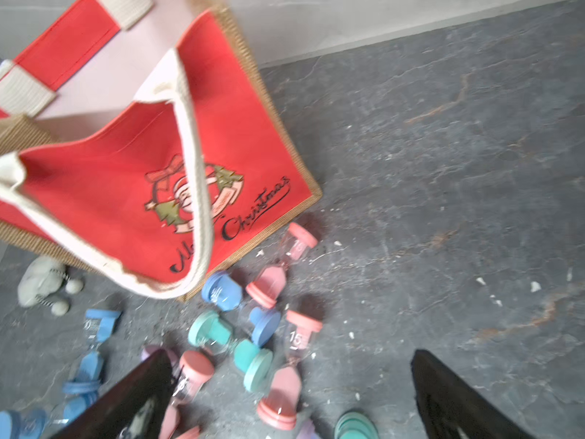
Are my finger tips less than 8.8 centimeters off from the pink hourglass @ (281, 392)?
(A) No
(B) Yes
Answer:
A
